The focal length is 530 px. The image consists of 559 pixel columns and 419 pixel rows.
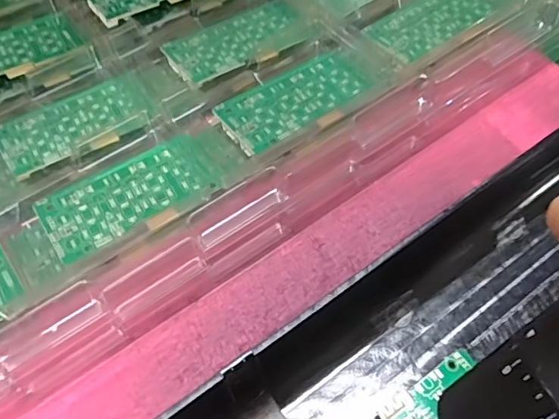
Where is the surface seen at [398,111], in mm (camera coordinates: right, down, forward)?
(68, -56, 304)

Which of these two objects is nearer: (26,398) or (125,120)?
(26,398)

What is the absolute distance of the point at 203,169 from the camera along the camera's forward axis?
0.983 ft

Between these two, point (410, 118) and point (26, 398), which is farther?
point (410, 118)

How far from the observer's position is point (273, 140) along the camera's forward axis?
0.298 meters

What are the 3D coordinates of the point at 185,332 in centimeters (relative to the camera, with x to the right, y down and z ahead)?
(-4.7, 6.1, 26.5)

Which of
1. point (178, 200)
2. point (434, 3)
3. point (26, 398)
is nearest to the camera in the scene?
point (26, 398)

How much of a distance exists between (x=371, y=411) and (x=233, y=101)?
18.7 cm

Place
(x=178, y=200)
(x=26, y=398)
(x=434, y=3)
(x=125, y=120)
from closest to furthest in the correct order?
(x=26, y=398) → (x=178, y=200) → (x=125, y=120) → (x=434, y=3)

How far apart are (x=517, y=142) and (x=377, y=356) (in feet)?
0.524

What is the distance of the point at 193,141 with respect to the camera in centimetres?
31.3

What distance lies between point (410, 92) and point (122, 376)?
214 mm

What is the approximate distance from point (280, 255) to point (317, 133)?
0.245 ft

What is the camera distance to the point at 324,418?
0.775 feet

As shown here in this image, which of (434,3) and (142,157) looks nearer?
(142,157)

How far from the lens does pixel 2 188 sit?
30.6 cm

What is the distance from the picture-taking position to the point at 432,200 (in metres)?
0.300

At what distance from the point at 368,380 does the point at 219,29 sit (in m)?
0.245

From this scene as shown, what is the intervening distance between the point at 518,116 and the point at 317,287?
16.9 centimetres

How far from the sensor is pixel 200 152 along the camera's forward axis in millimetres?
308

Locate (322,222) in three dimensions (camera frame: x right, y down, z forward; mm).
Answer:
(24, 7, 296)

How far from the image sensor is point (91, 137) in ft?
1.025

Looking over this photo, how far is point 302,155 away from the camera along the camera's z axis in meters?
0.303
